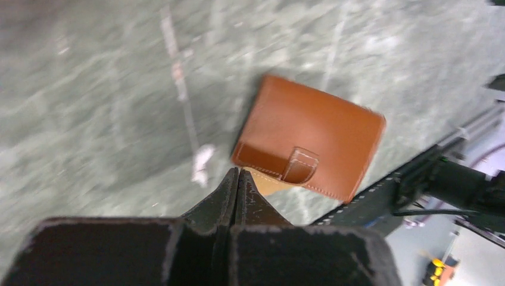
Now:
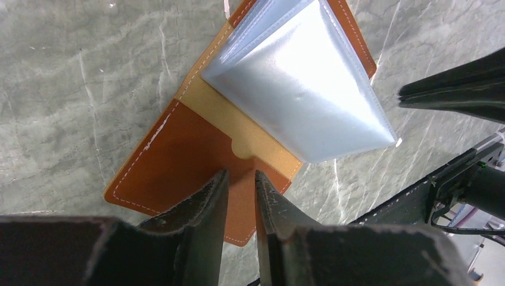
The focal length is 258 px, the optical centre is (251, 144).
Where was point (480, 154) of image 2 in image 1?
[443, 149]
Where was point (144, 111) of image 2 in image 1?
[102, 136]
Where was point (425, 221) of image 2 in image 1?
[392, 213]
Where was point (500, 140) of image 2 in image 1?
[461, 135]
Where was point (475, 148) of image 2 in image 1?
[438, 144]
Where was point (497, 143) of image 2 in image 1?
[459, 138]
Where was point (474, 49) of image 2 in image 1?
[423, 55]
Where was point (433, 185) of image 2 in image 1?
[397, 181]
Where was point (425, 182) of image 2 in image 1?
[389, 178]
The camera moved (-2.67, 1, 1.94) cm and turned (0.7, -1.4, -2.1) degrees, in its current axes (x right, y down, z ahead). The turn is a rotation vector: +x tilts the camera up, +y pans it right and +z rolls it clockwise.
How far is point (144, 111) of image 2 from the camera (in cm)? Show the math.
Same point in image 1: (102, 136)
Lens distortion: small
Without the rotation = (102, 136) rotated by (-0.7, 1.4, 2.1) degrees = (111, 134)
Disparity in x = 111 - 144 = -33 px
Pixels from centre = 111 - 251 = -140 px
Depth = (focal length × move right - pixels from centre × move ahead) / disparity = (258 × (-2.67) - (-140) × 1.94) / (-33) = (-688.86 - (-271.6)) / (-33) = -417.26 / (-33) = 12.6 cm
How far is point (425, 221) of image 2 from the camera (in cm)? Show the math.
Same point in image 1: (392, 213)
Lens distortion: small
Without the rotation = (392, 213) rotated by (-0.7, 1.4, 2.1) degrees = (398, 223)
Disparity in x = 398 - 425 = -27 px
Pixels from centre = 398 - 251 = 147 px
Depth = (focal length × move right - pixels from centre × move ahead) / disparity = (258 × (-2.67) - 147 × 1.94) / (-27) = (-688.86 - 285.18) / (-27) = -974.04 / (-27) = 36.1 cm
